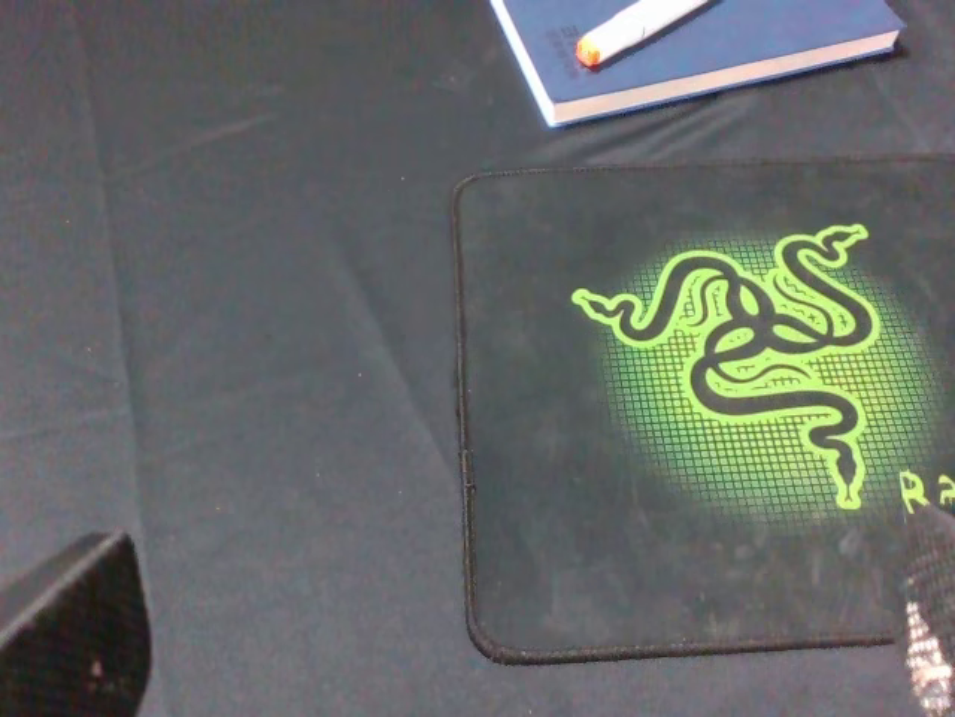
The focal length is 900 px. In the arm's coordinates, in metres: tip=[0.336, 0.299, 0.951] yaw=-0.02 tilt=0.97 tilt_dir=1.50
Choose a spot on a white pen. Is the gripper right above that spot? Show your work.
White pen: at (599, 48)
Spot straight below the gripper: below the image
Error right in the image ≈ 0.071 m
Error up in the image ≈ 0.351 m
Image right, in the arm's axes = (cos(yaw), sin(yaw)) = (cos(-0.02), sin(-0.02)) = (1.000, -0.020)
Image up, in the arm's axes = (-sin(yaw), cos(yaw)) = (0.020, 1.000)
Move = error right × image right + error up × image up = 0.071 × (1.000, -0.020) + 0.351 × (0.020, 1.000) = (0.078, 0.350) m
New position = tip + move = (0.336, 0.299) + (0.078, 0.350) = (0.414, 0.649) m
Length of the move = √(0.078² + 0.350²) = 0.359 m
Lined up (within 0.02 m)? 0.359 ≥ 0.02, so no
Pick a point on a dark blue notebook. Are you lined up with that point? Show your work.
Dark blue notebook: at (734, 44)
Spot straight below the gripper: below the image
Error right in the image ≈ 0.149 m
Error up in the image ≈ 0.370 m
Image right, in the arm's axes = (cos(yaw), sin(yaw)) = (cos(-0.02), sin(-0.02)) = (1.000, -0.020)
Image up, in the arm's axes = (-sin(yaw), cos(yaw)) = (0.020, 1.000)
Move = error right × image right + error up × image up = 0.149 × (1.000, -0.020) + 0.370 × (0.020, 1.000) = (0.156, 0.367) m
New position = tip + move = (0.336, 0.299) + (0.156, 0.367) = (0.492, 0.666) m
Length of the move = √(0.156² + 0.367²) = 0.399 m
Lined up (within 0.02 m)? 0.399 ≥ 0.02, so no
